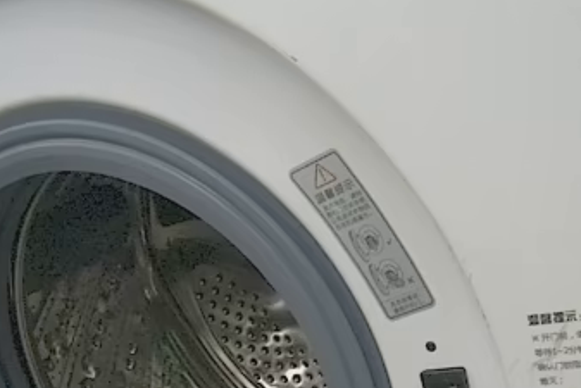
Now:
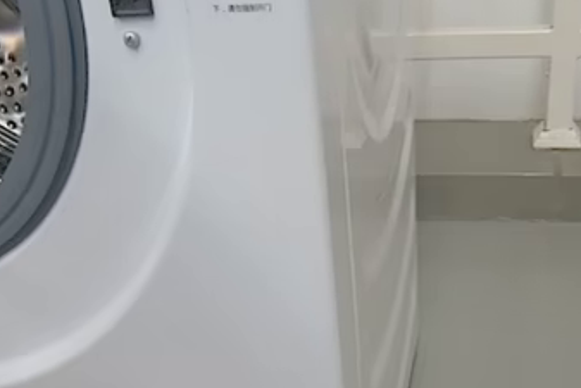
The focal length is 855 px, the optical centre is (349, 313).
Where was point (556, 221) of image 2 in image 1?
out of view
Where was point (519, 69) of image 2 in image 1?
out of view
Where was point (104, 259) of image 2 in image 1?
out of view
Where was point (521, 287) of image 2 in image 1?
out of view
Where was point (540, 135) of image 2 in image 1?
out of view
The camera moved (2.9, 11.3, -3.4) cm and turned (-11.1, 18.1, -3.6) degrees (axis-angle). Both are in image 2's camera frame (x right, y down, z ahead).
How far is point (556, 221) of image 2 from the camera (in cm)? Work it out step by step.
In image 1: out of view, so can't triangulate
Depth by eye ≈ 119.5 cm
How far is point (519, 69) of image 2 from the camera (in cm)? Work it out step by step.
In image 1: out of view, so can't triangulate
Depth by eye ≈ 121.7 cm
